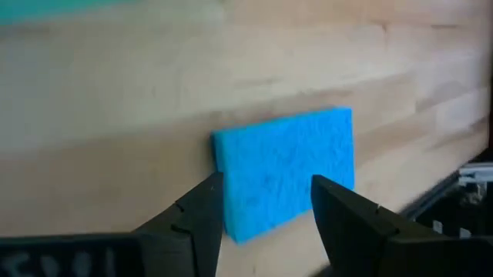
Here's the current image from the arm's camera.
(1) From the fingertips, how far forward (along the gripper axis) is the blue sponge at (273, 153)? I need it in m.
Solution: 0.052 m.
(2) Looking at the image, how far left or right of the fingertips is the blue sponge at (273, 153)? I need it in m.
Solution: Right 0.005 m.
